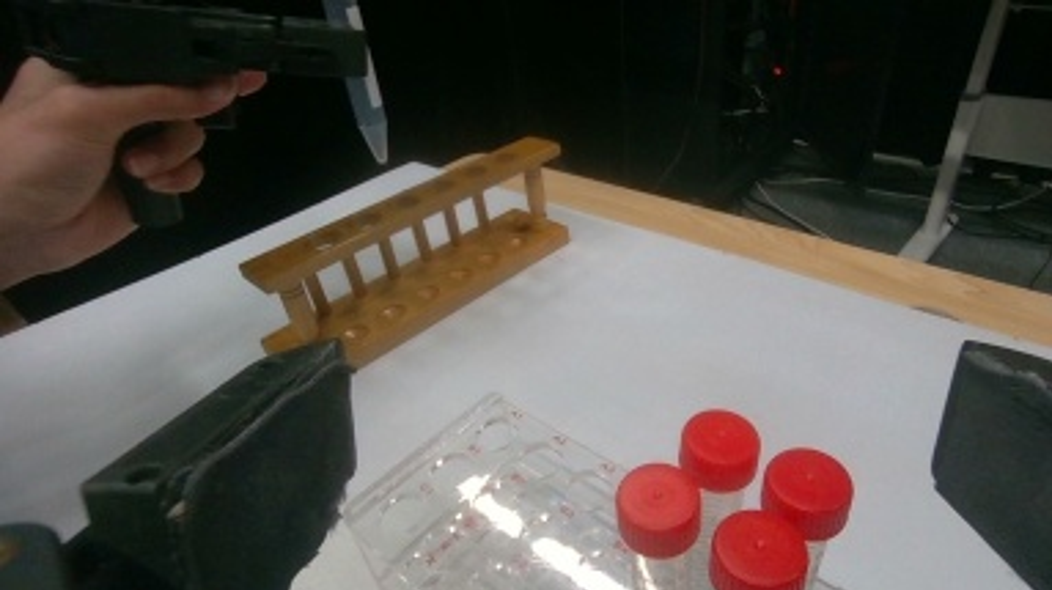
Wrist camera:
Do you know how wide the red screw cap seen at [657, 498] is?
I'd put it at 1.9 centimetres.
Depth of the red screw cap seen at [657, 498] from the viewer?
About 14.4 centimetres.
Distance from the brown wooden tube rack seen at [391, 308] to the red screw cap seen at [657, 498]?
About 32.4 centimetres.
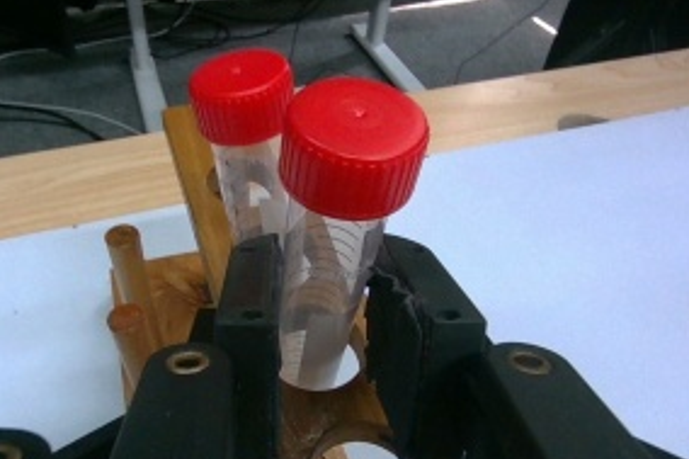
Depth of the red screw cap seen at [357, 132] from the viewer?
About 6.6 centimetres.
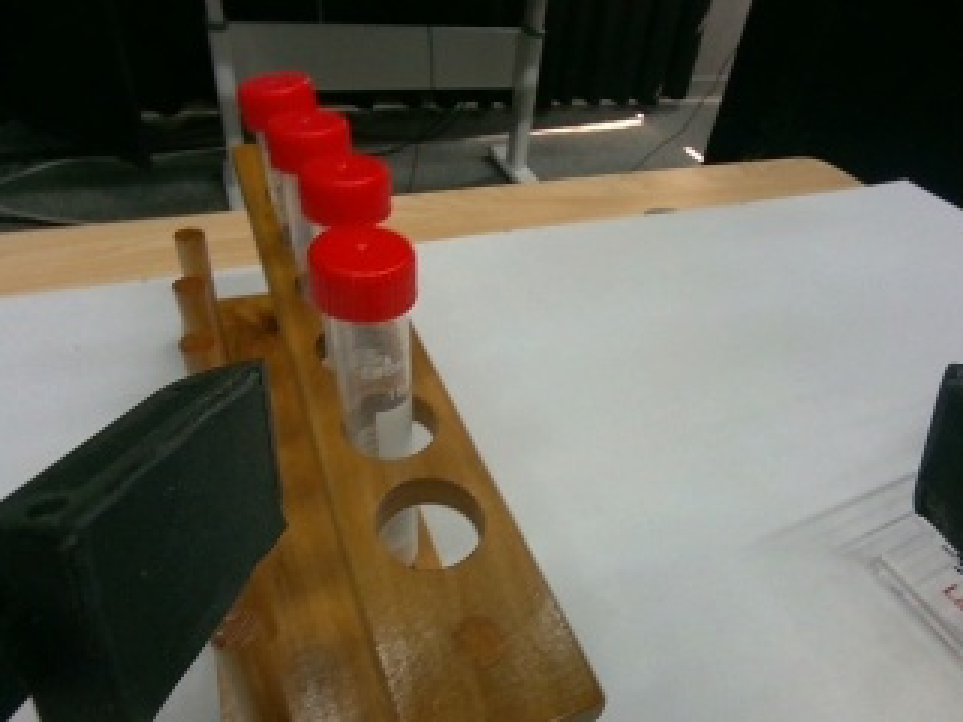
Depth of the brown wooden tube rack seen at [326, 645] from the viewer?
About 18.3 centimetres.
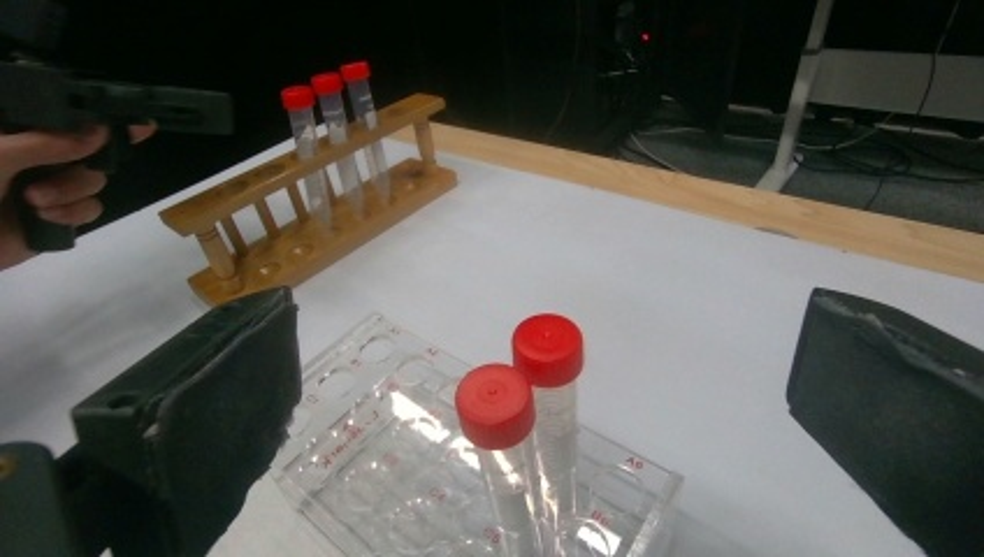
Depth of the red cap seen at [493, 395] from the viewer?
About 13.2 centimetres.
